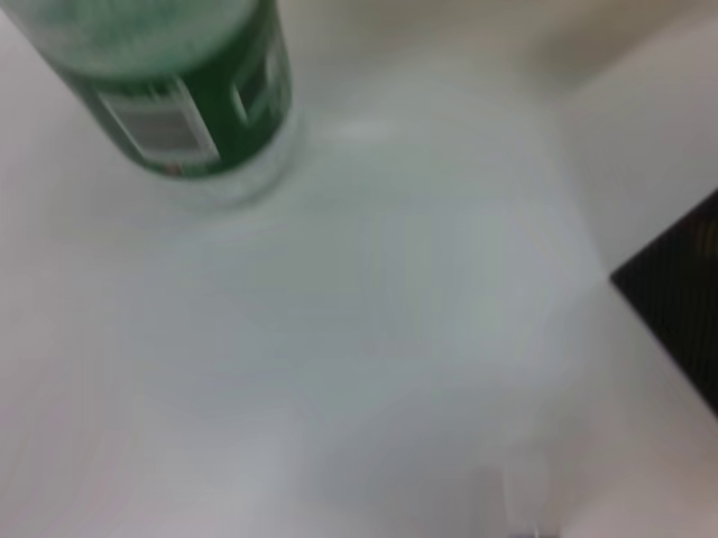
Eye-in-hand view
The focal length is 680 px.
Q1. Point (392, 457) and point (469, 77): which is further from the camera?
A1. Probably point (469, 77).

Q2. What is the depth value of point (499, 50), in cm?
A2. I'd say 24 cm.

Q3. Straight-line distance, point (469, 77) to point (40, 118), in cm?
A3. My estimate is 15 cm.

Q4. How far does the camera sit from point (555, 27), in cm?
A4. Roughly 24 cm from the viewpoint.

